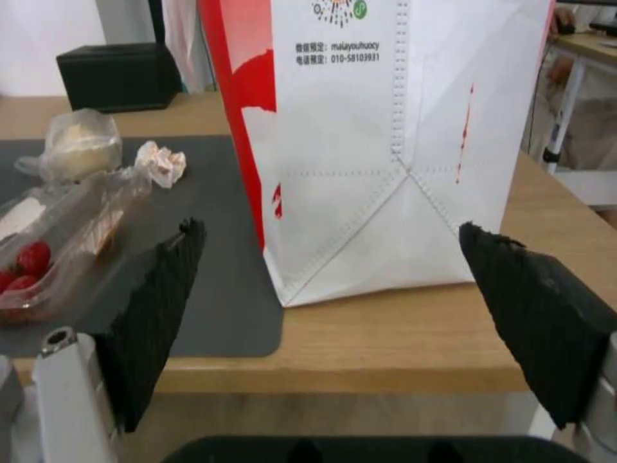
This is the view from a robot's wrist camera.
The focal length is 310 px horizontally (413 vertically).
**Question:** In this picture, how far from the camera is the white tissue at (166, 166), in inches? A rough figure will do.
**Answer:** 18 inches

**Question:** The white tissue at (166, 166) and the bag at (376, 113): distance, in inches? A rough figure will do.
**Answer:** 14 inches

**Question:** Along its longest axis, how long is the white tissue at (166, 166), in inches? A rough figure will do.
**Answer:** 3 inches

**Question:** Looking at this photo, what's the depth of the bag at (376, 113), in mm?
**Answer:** 230 millimetres

